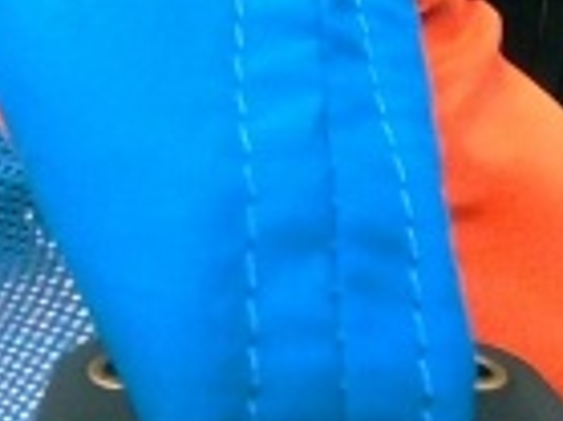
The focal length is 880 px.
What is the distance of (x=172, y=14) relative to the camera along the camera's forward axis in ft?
0.253

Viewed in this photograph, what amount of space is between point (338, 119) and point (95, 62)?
0.074ft

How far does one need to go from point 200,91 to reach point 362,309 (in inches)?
0.88

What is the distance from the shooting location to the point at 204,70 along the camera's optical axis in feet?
0.244

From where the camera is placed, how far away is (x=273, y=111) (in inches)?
2.85

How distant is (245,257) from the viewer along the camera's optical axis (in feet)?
0.226

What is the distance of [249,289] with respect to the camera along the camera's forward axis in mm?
68

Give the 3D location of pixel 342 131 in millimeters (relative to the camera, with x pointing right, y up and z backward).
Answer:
(5, 6, -73)

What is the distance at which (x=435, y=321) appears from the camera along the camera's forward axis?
0.070m

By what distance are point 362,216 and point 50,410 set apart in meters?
0.031

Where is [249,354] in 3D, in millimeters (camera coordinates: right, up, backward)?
(-3, -11, -67)

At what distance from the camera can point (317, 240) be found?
0.070 metres

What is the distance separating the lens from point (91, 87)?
7.7 centimetres

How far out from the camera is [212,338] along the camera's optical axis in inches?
2.68

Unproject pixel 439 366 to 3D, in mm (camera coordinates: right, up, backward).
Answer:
(12, -12, -69)
